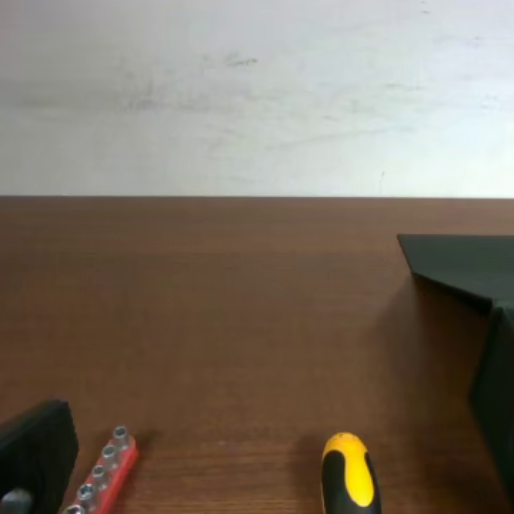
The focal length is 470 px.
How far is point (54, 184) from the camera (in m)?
0.614
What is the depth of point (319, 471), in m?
0.275
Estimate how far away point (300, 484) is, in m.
0.268
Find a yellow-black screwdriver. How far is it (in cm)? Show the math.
Position in the image: (347, 487)
Opposite edges: (321, 473), (374, 473)
Size in the image = 374 - 321 = 53 px
Physical size ≈ 2.8 cm
Depth = focal length * physical size / size in the image = 470 * 2.8 / 53 = 24.8 cm
